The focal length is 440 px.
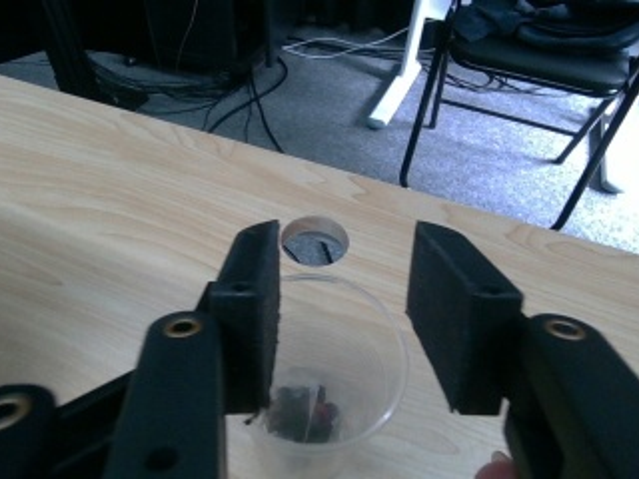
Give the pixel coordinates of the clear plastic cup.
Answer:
(350, 368)

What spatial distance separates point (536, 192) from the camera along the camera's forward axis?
4.260ft

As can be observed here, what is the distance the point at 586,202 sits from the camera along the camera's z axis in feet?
4.242

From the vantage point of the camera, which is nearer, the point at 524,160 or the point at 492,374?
the point at 492,374

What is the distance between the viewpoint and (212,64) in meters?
1.468

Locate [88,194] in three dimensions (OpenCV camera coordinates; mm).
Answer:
(-185, -36, 340)

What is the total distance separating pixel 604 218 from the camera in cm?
125.1

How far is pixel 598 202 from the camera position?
1.297 m

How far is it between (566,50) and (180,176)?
3.012 feet

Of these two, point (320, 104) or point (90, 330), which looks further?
point (320, 104)

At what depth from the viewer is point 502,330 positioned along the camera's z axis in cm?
7.4

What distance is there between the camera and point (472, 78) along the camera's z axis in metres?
1.753

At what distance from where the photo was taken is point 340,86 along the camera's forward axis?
168.5 cm

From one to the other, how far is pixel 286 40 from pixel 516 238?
6.064ft

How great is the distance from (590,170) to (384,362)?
1.143 meters

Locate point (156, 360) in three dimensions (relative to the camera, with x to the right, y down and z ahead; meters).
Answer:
(-0.023, 0.017, 0.061)

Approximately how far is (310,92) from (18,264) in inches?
58.30

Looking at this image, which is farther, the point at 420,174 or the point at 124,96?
the point at 124,96
